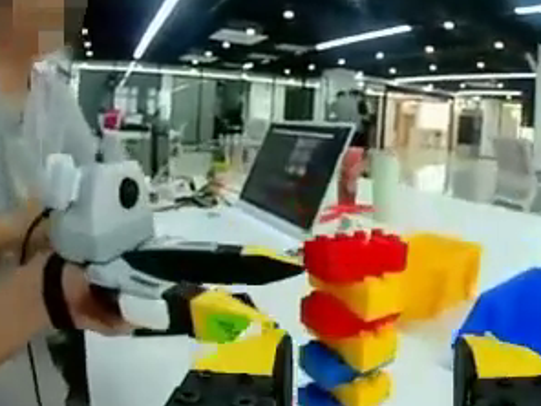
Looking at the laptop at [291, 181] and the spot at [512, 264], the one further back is the laptop at [291, 181].
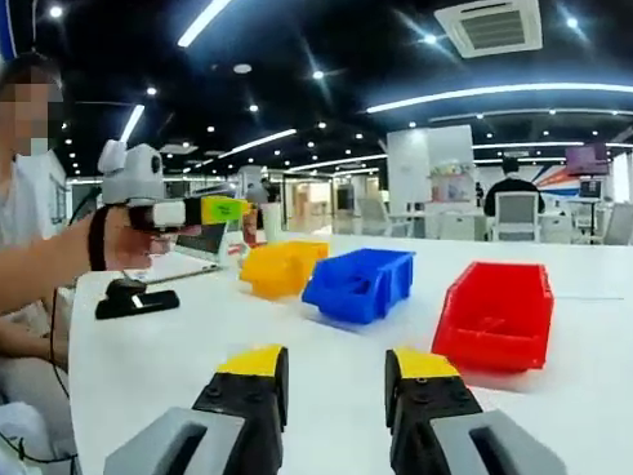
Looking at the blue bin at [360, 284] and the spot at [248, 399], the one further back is the blue bin at [360, 284].
